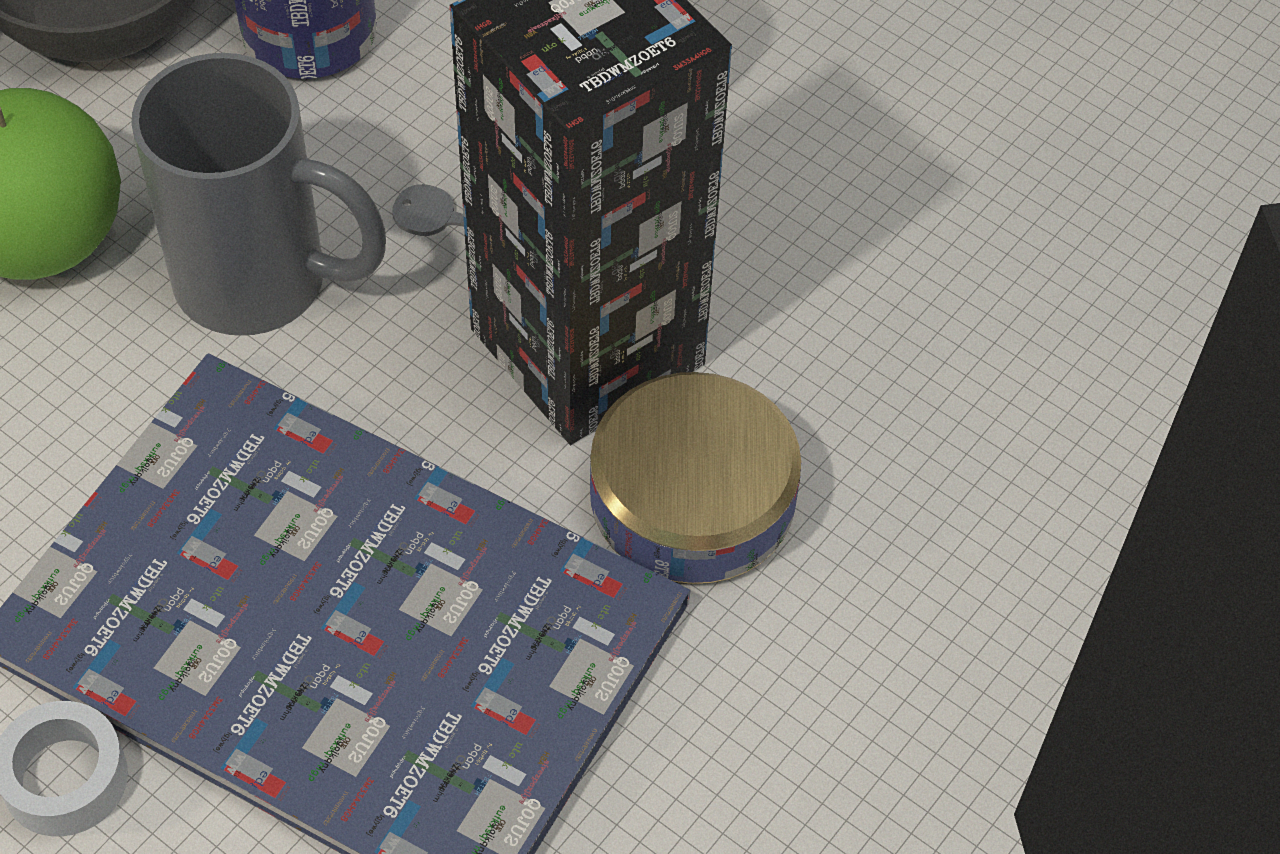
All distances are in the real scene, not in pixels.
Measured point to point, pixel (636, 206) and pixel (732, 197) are 187 mm apart.
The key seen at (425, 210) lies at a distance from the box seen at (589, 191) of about 211 mm.
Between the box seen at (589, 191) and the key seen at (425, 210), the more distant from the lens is the key.
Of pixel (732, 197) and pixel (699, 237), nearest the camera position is pixel (699, 237).
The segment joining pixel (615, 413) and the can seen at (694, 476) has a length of 43 mm.
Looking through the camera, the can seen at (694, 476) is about 890 mm away.
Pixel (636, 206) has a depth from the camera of 834 mm.
